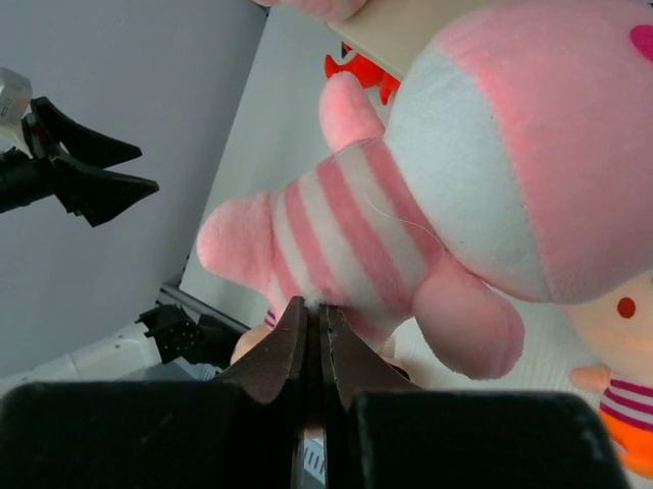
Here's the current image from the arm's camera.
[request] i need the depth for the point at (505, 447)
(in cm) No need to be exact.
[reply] around 3 centimeters
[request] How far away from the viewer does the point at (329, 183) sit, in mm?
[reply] around 147 millimeters
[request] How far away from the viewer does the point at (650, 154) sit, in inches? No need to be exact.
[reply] around 4 inches
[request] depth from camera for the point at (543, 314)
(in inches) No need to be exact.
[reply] around 16 inches
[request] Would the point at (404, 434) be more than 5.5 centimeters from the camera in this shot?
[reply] no
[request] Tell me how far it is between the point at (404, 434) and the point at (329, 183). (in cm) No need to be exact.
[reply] around 12 centimeters
